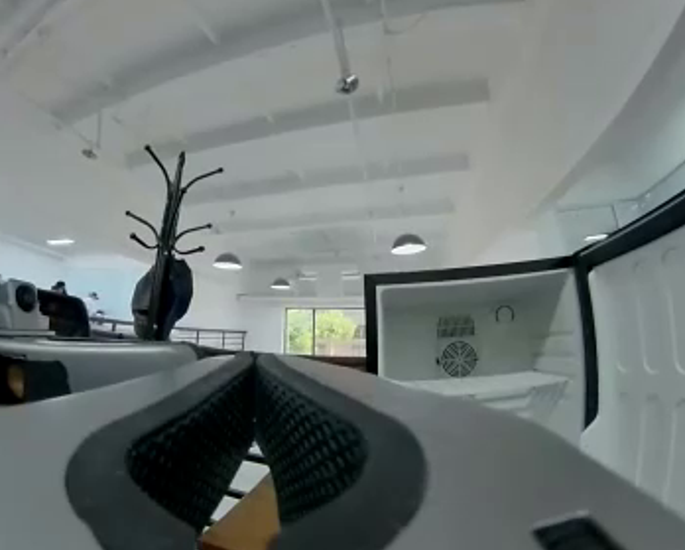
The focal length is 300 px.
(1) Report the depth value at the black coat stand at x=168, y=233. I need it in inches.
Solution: Roughly 42.6 in.
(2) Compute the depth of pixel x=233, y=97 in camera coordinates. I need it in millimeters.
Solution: Roughly 3288 mm.
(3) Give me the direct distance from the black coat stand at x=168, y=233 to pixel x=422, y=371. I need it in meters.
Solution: Roughly 1.038 m.
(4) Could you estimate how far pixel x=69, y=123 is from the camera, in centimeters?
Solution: Roughly 290.0 cm.
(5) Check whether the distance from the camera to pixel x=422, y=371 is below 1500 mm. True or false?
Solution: True.
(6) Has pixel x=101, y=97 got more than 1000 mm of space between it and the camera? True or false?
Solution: True.
